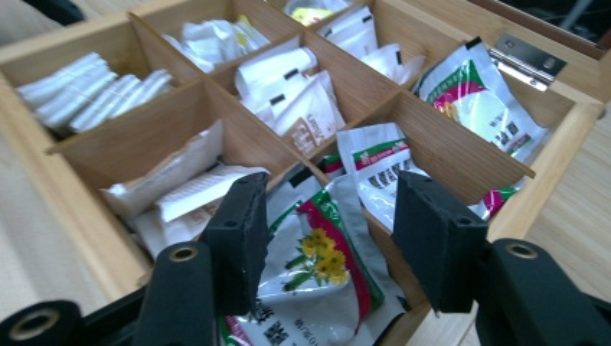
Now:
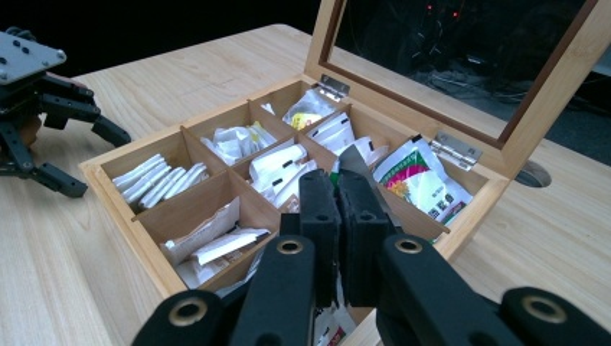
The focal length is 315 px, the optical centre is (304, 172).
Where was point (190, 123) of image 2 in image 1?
[145, 9]
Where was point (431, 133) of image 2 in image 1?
[490, 37]
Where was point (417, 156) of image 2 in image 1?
[470, 69]
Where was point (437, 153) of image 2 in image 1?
[498, 66]
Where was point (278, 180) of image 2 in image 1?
[279, 98]
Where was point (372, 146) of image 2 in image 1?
[400, 58]
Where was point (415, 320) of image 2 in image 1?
on the gripper
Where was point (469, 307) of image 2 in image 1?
on the gripper
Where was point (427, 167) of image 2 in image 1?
[482, 86]
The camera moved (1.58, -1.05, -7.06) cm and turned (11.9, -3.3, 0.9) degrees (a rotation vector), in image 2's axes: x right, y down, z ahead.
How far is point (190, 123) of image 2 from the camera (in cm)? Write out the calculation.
Same point in image 1: (145, 9)
Lens distortion: small
Corrected for the turn = (145, 9) rotated by (-11.9, 3.3, -0.9) degrees = (176, 90)
Shift in y = 90 - 123 = -33 px
Pixels from centre = 90 - 172 = -82 px
Depth = (focal length × move down - pixels from centre × move ahead) / shift = (315 × (-1.05) - (-82) × (-7.06)) / (-33) = (-330.75 - 578.92) / (-33) = -909.67 / (-33) = 27.6 cm
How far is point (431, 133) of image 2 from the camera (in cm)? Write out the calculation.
Same point in image 1: (490, 37)
Lens distortion: small
Corrected for the turn = (490, 37) rotated by (-11.9, 3.3, -0.9) degrees = (500, 103)
Shift in x = 500 - 431 = 69 px
Pixels from centre = 500 - 304 = 196 px
Depth = (focal length × move right - pixels from centre × move ahead) / shift = (315 × 1.58 - 196 × (-7.06)) / 69 = (497.7 - (-1383.76)) / 69 = 1881.46 / 69 = 27.3 cm
